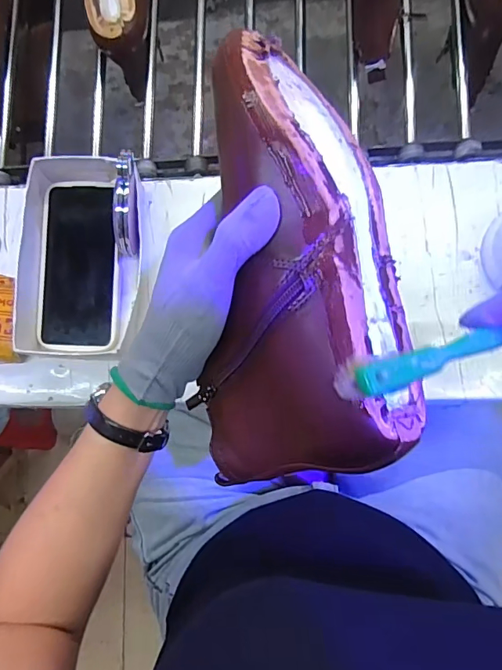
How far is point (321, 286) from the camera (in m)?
0.21
